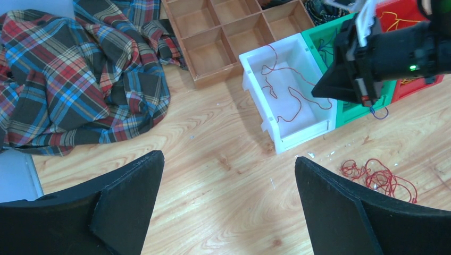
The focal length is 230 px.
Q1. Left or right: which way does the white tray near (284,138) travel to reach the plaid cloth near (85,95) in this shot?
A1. left

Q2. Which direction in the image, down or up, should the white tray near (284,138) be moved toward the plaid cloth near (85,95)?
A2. up

